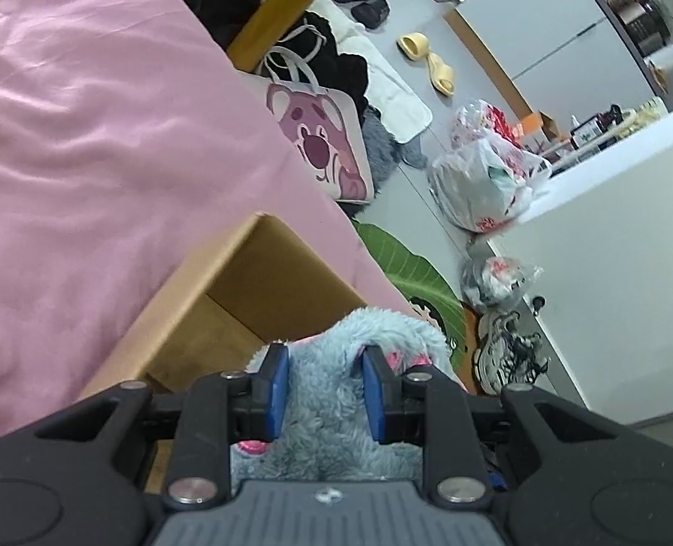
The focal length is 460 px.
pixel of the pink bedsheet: (24, 113)
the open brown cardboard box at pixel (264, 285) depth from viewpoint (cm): 25.6
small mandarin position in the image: Not in frame.
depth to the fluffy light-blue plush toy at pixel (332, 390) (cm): 14.9
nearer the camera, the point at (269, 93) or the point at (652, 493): point at (652, 493)
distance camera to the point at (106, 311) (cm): 23.8
